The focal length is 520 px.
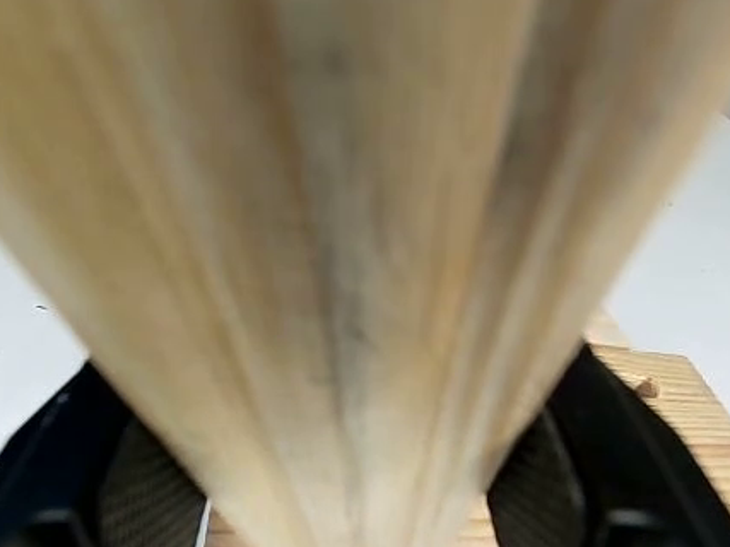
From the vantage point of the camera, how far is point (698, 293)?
1.171 ft

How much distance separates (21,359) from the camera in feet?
0.76

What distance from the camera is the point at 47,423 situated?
62 mm

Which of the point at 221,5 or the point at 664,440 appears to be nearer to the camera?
the point at 221,5

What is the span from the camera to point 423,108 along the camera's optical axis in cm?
4.3

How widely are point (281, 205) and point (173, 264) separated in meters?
0.01

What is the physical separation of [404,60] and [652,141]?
0.02m

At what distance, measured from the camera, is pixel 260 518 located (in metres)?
0.08

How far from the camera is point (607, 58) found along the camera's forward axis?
42 mm

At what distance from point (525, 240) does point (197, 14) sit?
0.115ft

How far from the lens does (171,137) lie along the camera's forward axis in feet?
0.14

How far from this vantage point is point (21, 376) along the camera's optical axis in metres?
0.22

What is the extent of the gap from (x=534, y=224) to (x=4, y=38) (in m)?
0.05

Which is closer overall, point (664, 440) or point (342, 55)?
point (342, 55)

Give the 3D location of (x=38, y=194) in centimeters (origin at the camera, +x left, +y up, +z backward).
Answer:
(3.0, 0.7, -4.8)

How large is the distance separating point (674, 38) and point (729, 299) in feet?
1.27

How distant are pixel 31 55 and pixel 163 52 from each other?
11mm

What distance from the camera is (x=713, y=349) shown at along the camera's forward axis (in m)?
0.31

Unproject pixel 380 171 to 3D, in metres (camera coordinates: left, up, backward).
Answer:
(-0.001, 0.009, -0.046)

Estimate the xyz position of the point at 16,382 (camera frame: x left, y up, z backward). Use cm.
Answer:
(14.9, -4.6, -22.2)
